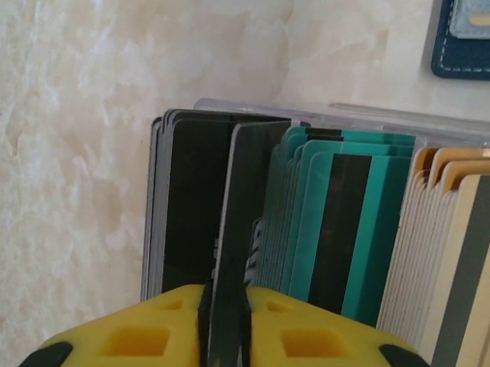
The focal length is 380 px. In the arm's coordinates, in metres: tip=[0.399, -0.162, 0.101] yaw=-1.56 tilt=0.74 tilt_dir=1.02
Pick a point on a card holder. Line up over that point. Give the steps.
Card holder: pixel (464, 59)
Going straight down, the gripper lands at: (240, 296)
Error right in the image ≈ 0.040 m
Error up in the image ≈ 0.067 m
Image right, in the arm's axes = (cos(yaw), sin(yaw)) = (cos(-1.56), sin(-1.56)) = (0.011, -1.000)
Image up, in the arm's axes = (-sin(yaw), cos(yaw)) = (1.000, 0.011)
Move = error right × image right + error up × image up = 0.040 × (0.011, -1.000) + 0.067 × (1.000, 0.011) = (0.067, -0.039) m
Target = tip + move = (0.399, -0.162) + (0.067, -0.039) = (0.466, -0.201) m
Length of the move = √(0.067² + (-0.039)²) = 0.078 m
Lined up before the move (within 0.02 m)? 0.078 ≥ 0.02, so no
